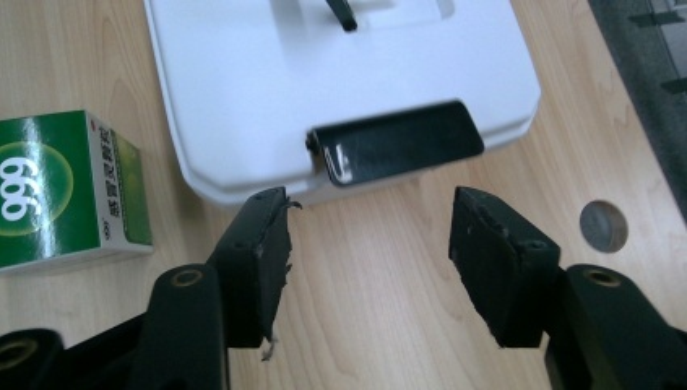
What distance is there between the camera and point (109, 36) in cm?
29.5

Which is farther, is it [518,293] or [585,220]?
[585,220]

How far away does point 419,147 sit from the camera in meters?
0.143

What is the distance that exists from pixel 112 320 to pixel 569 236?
38.0cm

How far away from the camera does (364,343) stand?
27.5 cm

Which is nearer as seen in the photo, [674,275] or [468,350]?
[468,350]

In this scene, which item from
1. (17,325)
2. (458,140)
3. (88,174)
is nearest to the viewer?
(458,140)

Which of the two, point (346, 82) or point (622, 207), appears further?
point (622, 207)

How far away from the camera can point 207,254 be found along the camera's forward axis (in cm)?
27.2

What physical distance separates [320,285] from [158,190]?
0.148m

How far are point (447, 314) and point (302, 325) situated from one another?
117 millimetres

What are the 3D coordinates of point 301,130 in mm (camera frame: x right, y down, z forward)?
(-18, -27, 151)

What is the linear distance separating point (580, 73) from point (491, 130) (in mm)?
267

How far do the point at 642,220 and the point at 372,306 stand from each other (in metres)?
0.270

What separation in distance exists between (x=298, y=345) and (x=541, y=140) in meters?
0.284

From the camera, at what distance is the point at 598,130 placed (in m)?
0.343

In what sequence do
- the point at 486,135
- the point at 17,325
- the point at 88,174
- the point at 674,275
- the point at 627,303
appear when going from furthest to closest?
the point at 674,275 → the point at 17,325 → the point at 88,174 → the point at 486,135 → the point at 627,303

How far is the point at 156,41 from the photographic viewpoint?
0.153m

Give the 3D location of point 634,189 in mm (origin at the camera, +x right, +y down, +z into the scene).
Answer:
(278, -5, 336)

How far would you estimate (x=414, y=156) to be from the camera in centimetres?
14.2

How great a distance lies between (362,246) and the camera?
11.40 inches

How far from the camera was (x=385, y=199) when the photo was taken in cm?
30.0

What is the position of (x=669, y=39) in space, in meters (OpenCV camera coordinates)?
(1.099, -0.522, 1.188)
